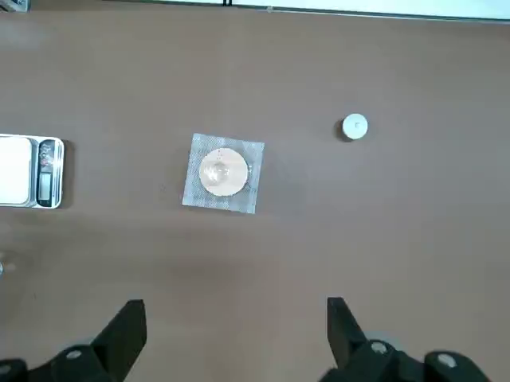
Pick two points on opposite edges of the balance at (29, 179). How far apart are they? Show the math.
True size ≈ 14.8 cm
Endpoints: (28, 207), (32, 136)
Size in pixels = sqrt((32 - 28)^2 + (207 - 136)^2) = 71 px
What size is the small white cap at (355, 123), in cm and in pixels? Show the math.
True size ≈ 5.2 cm
Endpoints: (355, 114), (355, 139)
Size in pixels = 139 - 114 = 25 px
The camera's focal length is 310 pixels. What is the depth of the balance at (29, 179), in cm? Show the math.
Depth = focal length * true size / size in pixels = 310 * 14.8 / 71 = 64.6 cm
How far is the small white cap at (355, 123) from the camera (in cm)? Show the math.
Depth = focal length * true size / size in pixels = 310 * 5.2 / 25 = 64.5 cm
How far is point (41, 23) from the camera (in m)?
0.653
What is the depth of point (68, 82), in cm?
65.6
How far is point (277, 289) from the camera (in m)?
0.668
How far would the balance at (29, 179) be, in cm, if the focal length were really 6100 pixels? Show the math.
Depth = focal length * true size / size in pixels = 6100 * 14.8 / 71 = 1271.5 cm
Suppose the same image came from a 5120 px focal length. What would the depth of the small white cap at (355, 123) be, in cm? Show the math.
Depth = focal length * true size / size in pixels = 5120 * 5.2 / 25 = 1065.0 cm
